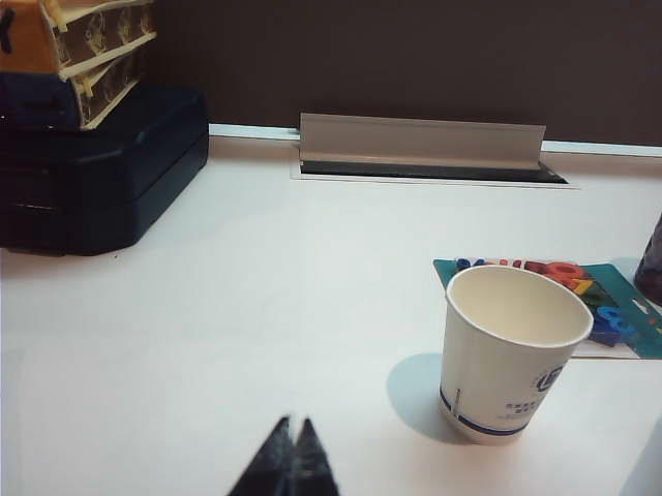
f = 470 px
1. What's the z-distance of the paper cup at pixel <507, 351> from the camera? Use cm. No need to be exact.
23 cm.
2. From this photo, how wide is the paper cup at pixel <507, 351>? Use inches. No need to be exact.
3 in.
